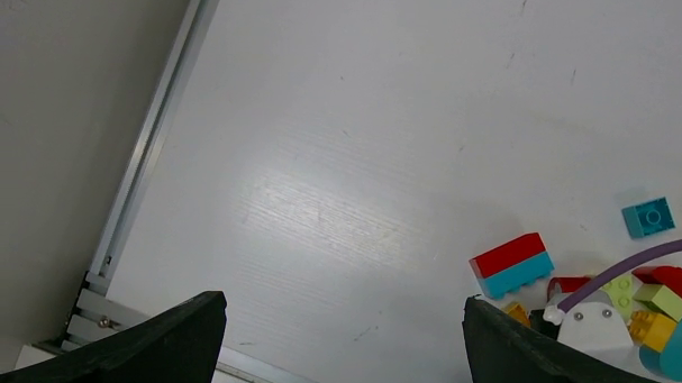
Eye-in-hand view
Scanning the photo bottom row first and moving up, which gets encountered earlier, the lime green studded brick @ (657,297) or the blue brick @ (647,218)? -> the lime green studded brick
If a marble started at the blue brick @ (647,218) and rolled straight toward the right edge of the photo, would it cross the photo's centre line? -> no
